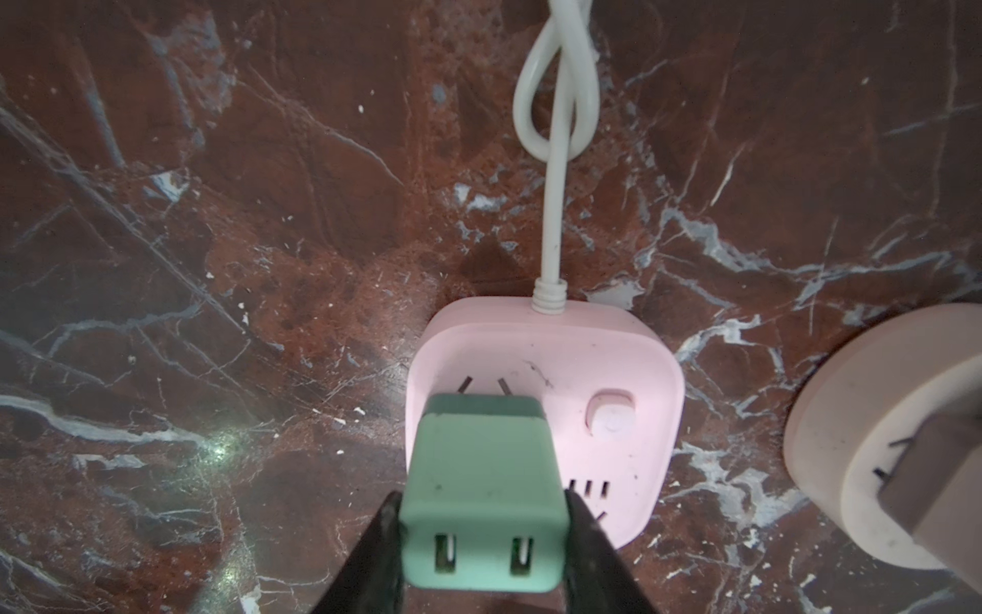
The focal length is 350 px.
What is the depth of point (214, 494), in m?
0.18
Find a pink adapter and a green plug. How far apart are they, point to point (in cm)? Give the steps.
Pink adapter: at (584, 359), depth ~ 11.6 cm
Green plug: at (482, 514), depth ~ 8.1 cm
Gap across the image ~ 4.5 cm
Depth gap = 11.6 - 8.1 = 3.5 cm
Distance = sqrt(gap across the image**2 + depth gap**2) = sqrt(4.5**2 + 3.5**2) = 5.7 cm
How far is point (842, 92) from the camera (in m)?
0.11
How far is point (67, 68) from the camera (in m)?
0.12
